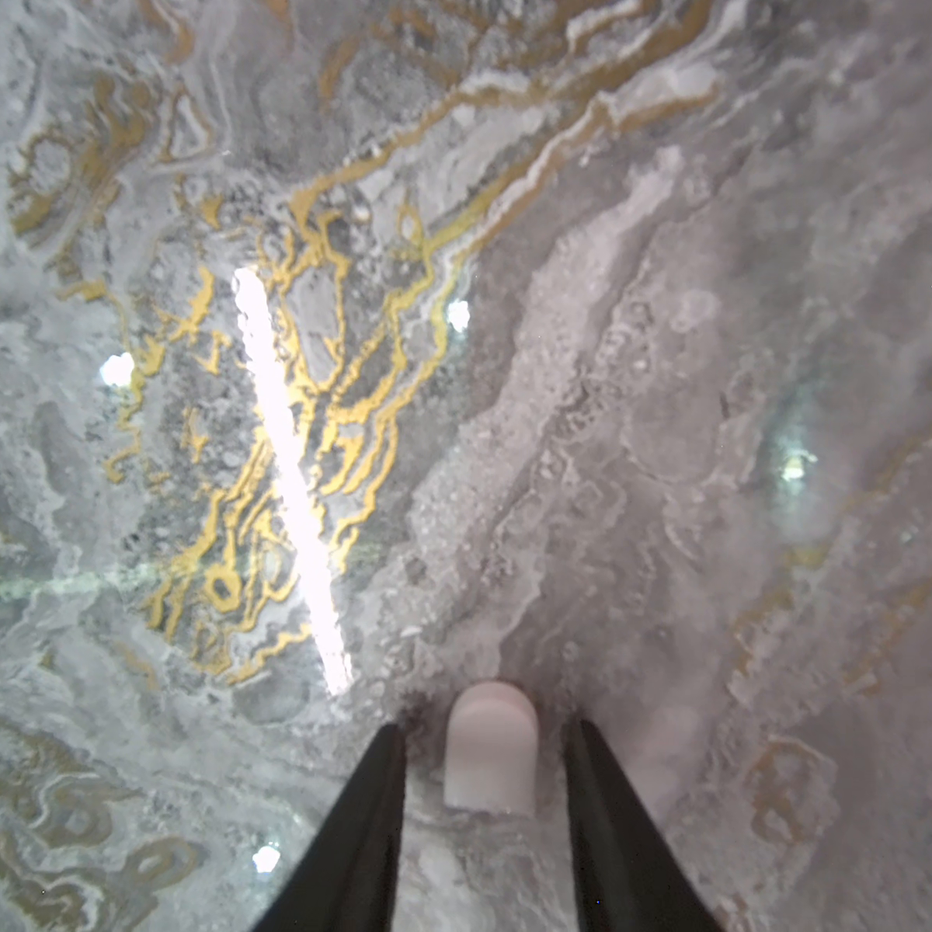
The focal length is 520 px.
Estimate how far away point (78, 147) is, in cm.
8.0
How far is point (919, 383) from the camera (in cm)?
7.8
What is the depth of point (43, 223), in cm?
8.2
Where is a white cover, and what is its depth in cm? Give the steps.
Position in the image: (490, 751)
Opposite edges: (445, 744), (539, 750)
Span in the image = √((539 - 445)² + (750 - 744)²) = 94 px
Physical span ≈ 1.6 cm
Depth = focal length × physical span / span in the image = 520 × 1.6 / 94 = 8.9 cm
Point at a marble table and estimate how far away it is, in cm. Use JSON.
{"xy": [865, 402], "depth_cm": 7.9}
